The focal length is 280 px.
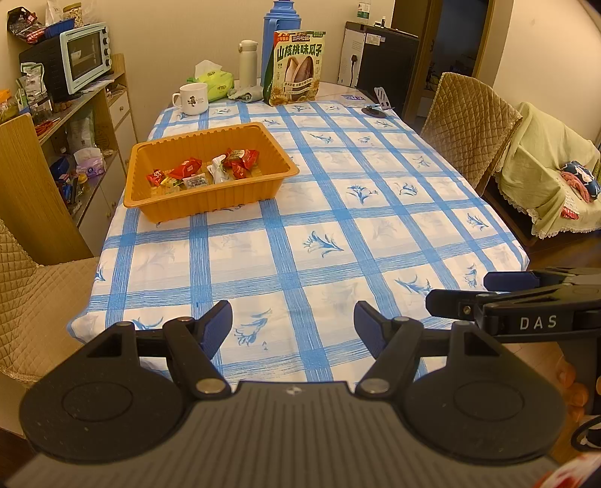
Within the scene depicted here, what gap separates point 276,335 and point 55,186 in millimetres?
877

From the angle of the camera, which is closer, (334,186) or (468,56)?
(334,186)

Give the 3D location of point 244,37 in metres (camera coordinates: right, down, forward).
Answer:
(-0.258, -1.060, 1.195)

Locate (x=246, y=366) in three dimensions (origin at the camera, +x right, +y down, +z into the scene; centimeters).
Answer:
(-5.1, 14.3, 28.3)

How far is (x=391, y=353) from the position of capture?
7.3 centimetres

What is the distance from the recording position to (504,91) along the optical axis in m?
1.527

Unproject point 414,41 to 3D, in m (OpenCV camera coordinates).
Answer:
(0.600, -0.966, 1.036)

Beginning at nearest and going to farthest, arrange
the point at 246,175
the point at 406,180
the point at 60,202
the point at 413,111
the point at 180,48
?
the point at 246,175
the point at 406,180
the point at 60,202
the point at 180,48
the point at 413,111

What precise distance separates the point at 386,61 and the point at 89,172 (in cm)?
147.8

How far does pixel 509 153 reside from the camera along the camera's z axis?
160.1cm

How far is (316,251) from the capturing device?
0.411 m

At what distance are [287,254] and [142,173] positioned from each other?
0.316 m

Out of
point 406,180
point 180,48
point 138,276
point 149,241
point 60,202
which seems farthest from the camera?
point 180,48

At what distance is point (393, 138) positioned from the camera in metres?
0.732

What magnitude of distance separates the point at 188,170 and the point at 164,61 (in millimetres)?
1192

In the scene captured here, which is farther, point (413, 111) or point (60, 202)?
point (413, 111)

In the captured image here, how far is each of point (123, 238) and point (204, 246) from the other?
0.145 meters

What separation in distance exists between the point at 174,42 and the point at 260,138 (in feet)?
3.818

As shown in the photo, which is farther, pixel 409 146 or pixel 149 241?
pixel 409 146

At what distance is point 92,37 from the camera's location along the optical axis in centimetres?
81.7

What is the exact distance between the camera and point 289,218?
45.4 centimetres

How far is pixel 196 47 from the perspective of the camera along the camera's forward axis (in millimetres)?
1180

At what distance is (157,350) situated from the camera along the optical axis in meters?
0.085
